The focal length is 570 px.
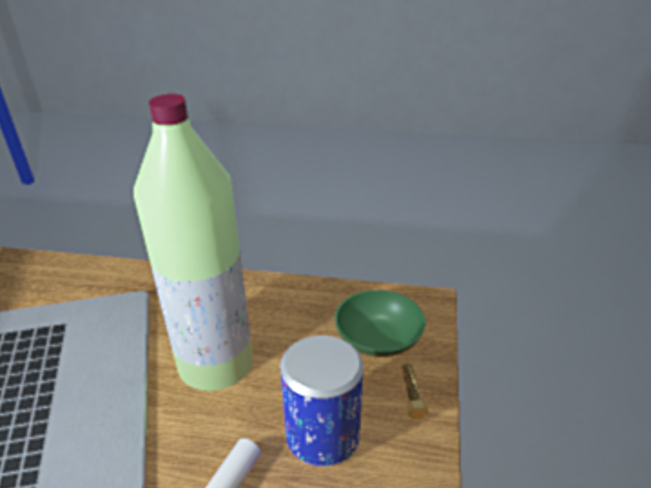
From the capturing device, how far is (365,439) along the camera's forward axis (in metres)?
0.562

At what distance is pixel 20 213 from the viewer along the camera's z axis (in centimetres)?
227.7

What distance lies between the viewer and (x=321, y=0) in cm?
257.0

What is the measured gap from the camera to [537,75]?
2.597 metres

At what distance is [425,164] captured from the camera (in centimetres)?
256.9

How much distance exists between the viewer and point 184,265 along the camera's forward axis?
51.3cm

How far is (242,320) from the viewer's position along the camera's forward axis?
589mm

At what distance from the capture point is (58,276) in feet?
2.561

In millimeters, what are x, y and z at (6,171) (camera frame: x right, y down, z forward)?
(-1485, -333, 2578)

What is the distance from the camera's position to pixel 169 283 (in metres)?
0.531

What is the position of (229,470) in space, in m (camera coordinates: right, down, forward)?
(-0.089, 0.208, 0.504)
